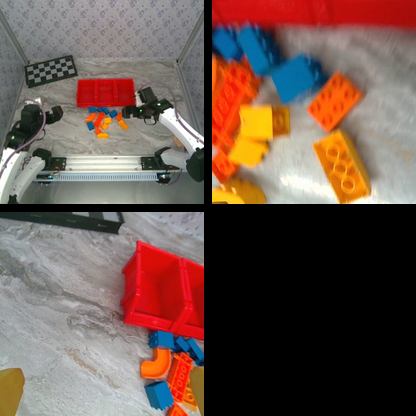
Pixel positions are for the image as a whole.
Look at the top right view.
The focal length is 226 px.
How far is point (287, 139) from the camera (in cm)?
24.8
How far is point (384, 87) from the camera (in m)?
0.208
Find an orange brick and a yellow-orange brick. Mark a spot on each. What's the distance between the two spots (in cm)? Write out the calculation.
Orange brick: at (334, 108), depth ≈ 20.4 cm
Yellow-orange brick: at (341, 167), depth ≈ 21.1 cm
Offset in the image plane ≈ 5.5 cm
Depth offset = 21.1 - 20.4 = 0.7 cm
Total distance = √(offset in the image plane² + depth offset²) = √(5.5² + 0.7²) = 5.5 cm
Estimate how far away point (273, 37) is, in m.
0.243
